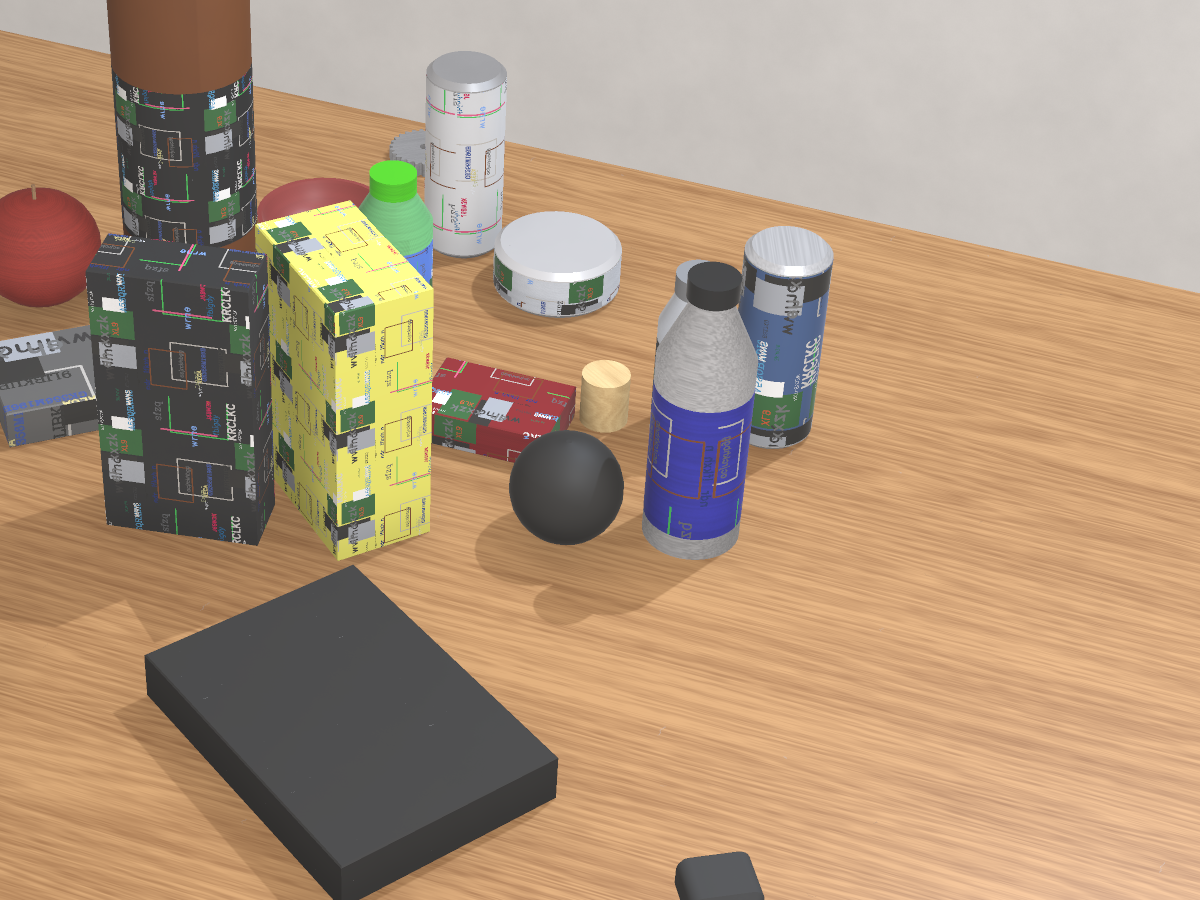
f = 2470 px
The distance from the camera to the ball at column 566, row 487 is 1.40 m.
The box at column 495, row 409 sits 1.51 m from the camera.
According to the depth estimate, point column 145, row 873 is 1.22 m from the camera.
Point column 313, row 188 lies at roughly 1.71 m from the camera.
